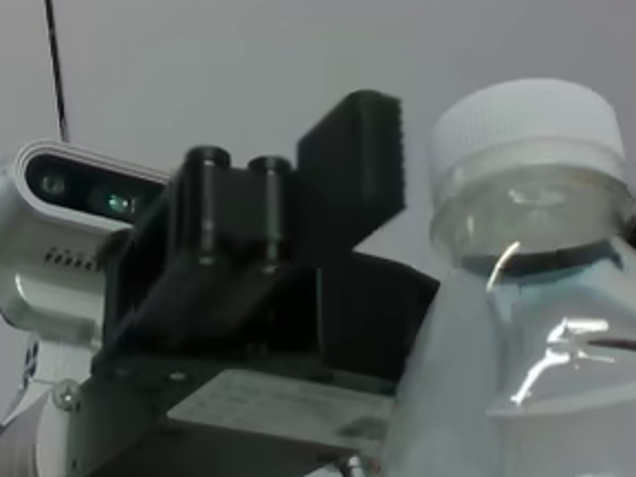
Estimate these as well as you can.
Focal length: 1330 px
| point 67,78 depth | 0.752 meters. |
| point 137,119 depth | 0.761 meters. |
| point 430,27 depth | 0.800 meters. |
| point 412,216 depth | 0.799 meters. |
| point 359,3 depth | 0.789 meters. |
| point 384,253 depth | 0.798 meters. |
